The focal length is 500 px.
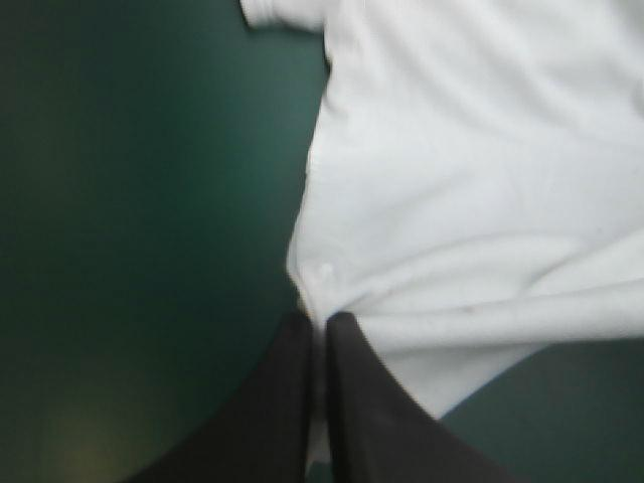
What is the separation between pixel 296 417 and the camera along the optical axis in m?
0.08

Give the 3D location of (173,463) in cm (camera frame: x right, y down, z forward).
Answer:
(-1.8, 3.1, 6.3)

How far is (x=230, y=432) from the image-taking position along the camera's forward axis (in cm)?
7.0

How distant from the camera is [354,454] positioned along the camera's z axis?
0.217 ft

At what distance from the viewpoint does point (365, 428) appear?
0.07 meters

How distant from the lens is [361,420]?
2.90 inches

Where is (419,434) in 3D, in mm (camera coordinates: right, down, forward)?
(14, 31, 70)

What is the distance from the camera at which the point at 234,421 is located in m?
0.07

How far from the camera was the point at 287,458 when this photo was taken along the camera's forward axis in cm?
6.4

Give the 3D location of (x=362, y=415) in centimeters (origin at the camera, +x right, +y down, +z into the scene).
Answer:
(0.7, 3.0, 7.5)

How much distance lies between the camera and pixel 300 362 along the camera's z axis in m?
0.09

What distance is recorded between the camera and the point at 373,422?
2.88 inches
